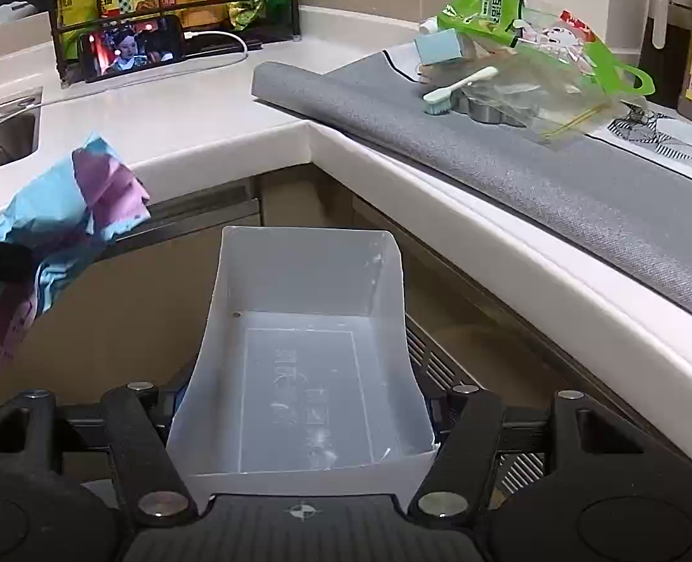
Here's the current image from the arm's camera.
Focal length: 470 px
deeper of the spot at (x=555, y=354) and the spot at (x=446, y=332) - The spot at (x=446, y=332)
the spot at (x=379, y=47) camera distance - 23.8 inches
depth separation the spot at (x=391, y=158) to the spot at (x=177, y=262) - 3.0 inches
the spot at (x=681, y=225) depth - 9.7 inches
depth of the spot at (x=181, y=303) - 17.1 inches
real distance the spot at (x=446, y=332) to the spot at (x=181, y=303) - 9.6 inches
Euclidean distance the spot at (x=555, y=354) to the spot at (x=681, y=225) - 4.7 inches
